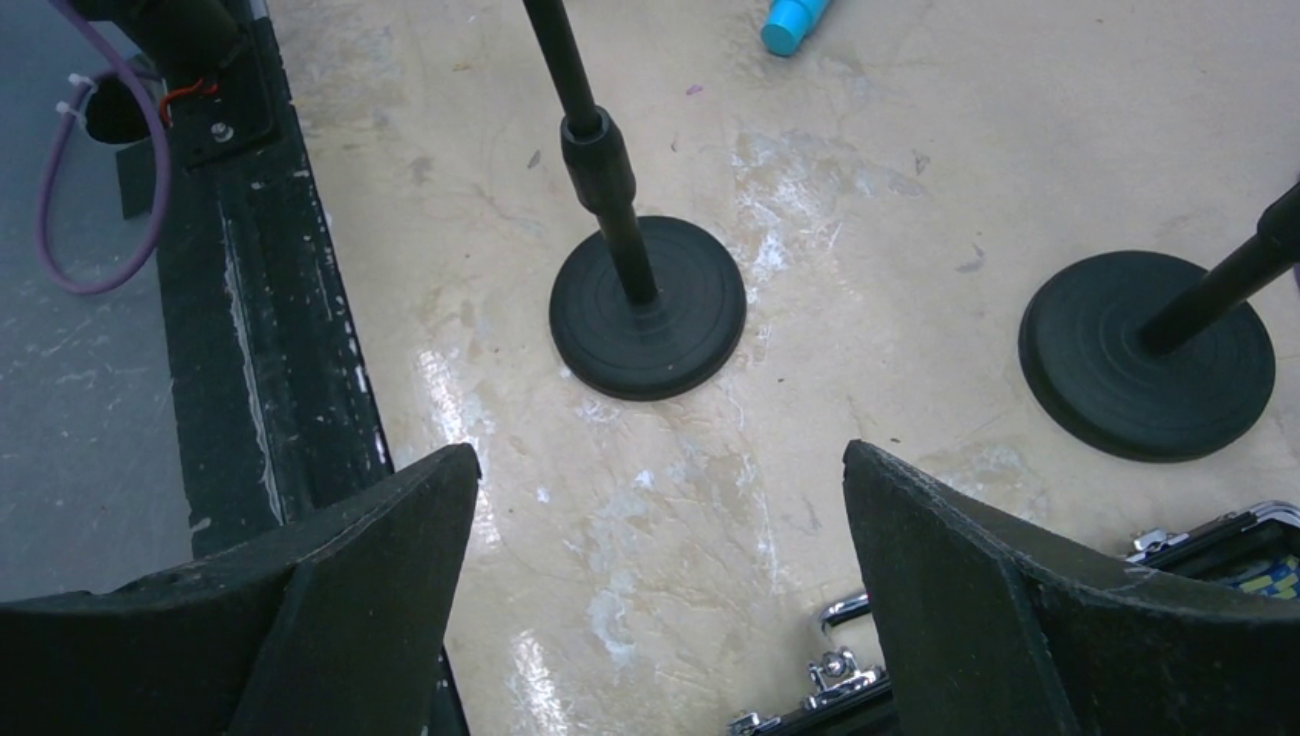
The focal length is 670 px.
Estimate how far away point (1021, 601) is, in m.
0.077
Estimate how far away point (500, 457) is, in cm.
35.7
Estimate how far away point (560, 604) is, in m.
0.325
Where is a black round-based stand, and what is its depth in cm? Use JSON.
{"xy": [1148, 364], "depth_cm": 31.4}
